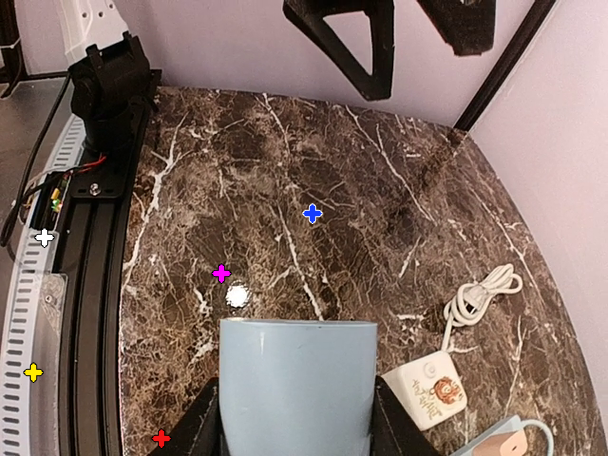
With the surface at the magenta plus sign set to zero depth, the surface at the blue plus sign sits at 3.2 inches.
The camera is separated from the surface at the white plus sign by 11.2 inches.
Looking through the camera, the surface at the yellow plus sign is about 8.3 inches away.
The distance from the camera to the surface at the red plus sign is 8.7 inches.
